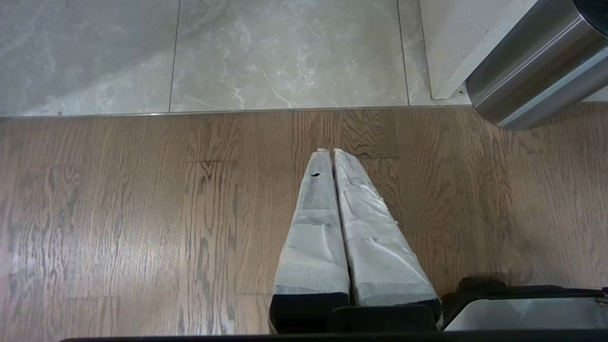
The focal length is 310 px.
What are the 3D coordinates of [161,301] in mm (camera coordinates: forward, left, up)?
(682, 314, -276)

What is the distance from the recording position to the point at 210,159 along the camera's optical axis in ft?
2.48

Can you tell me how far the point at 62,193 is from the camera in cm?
74.3

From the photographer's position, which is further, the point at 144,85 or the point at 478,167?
the point at 144,85

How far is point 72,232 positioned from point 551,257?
1.11 m

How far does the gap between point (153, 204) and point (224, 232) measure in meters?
0.18

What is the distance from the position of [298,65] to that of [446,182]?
47.6 centimetres

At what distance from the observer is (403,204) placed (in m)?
0.73

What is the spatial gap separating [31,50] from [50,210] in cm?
45.8

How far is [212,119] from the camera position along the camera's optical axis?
2.565 ft

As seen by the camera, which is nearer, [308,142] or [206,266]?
[206,266]

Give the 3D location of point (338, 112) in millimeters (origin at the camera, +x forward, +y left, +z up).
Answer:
(782, -91, 163)

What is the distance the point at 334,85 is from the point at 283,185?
0.962 ft

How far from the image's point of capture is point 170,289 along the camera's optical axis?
2.254ft

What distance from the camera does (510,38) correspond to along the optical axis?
62.6 centimetres

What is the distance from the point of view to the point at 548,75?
0.58 meters

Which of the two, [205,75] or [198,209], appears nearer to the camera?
[198,209]

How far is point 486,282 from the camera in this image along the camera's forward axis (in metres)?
0.69

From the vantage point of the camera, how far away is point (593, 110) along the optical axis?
773mm

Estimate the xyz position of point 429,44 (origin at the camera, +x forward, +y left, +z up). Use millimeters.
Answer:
(785, -325, 339)

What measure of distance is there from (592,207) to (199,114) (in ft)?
3.19
